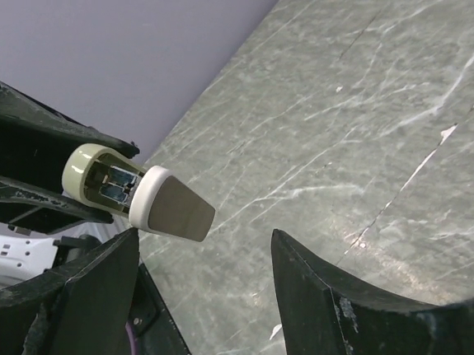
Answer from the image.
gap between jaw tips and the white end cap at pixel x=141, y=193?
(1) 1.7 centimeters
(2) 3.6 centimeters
2
